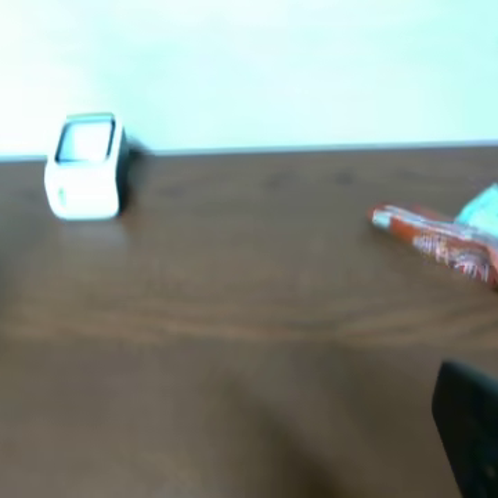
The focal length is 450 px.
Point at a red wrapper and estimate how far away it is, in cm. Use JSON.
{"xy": [455, 246], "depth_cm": 42.4}
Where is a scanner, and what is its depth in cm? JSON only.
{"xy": [86, 166], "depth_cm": 52.0}
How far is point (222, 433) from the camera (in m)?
0.329
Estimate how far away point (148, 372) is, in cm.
37.7
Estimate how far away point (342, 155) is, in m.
0.620
